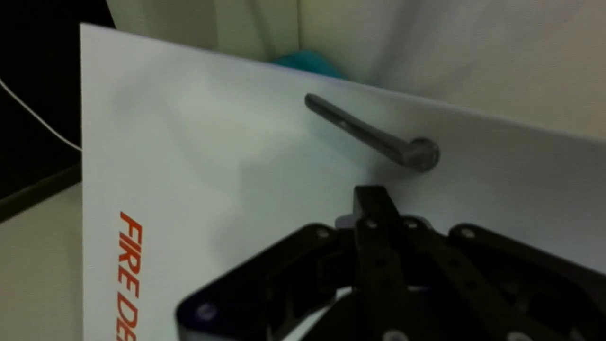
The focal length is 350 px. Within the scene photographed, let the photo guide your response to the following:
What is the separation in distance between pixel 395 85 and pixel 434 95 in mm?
132

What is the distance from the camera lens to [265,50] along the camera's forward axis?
3.903 ft

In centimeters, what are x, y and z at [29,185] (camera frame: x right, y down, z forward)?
(-96.1, 4.7, 121.2)

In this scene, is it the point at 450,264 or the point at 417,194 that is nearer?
the point at 450,264

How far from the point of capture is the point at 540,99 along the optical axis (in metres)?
0.888

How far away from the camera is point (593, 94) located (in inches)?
31.92

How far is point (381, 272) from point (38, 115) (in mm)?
1399

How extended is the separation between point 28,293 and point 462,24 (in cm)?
131.9

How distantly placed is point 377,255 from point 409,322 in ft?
0.093

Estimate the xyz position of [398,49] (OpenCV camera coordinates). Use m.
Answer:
(0.283, -0.373, 1.054)

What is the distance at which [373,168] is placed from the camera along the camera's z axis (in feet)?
0.571

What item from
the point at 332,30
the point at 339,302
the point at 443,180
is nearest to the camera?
the point at 339,302

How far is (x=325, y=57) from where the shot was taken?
124.4 cm

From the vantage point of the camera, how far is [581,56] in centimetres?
78.5

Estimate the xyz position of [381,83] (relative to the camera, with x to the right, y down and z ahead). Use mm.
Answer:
(253, -295, 1153)

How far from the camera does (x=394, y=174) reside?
170 millimetres

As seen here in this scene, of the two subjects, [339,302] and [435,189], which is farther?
[435,189]

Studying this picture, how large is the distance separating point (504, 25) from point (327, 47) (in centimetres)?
55.5

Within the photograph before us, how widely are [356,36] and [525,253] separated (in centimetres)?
112.0

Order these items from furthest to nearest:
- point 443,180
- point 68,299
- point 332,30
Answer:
1. point 332,30
2. point 68,299
3. point 443,180

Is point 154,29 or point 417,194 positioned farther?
point 154,29

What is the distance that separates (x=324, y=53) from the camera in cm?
124.0

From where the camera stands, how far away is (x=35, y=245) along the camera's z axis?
40.74 inches
